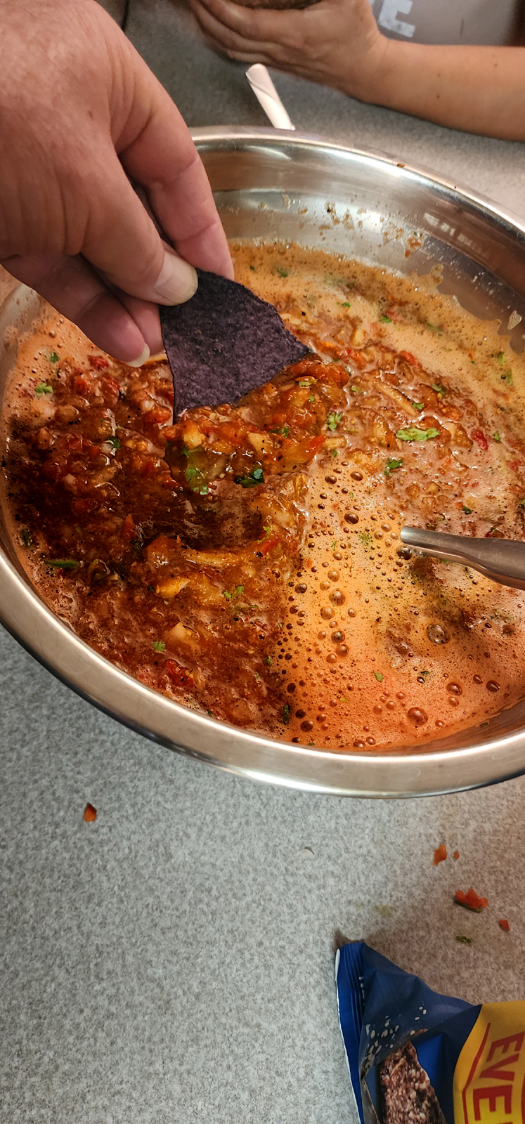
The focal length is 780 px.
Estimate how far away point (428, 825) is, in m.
0.266
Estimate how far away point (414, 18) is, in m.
0.423
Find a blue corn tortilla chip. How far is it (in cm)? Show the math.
Location: (224, 343)
Edge pixels: (168, 361), (282, 324)
Apparent span = sqrt((282 - 168)^2 + (361 - 324)^2) = 120 px
True span ≈ 4.4 cm
Distance = focal length * true span / apparent span = 780 * 4.4 / 120 = 28.6 cm
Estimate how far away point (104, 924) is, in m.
0.238
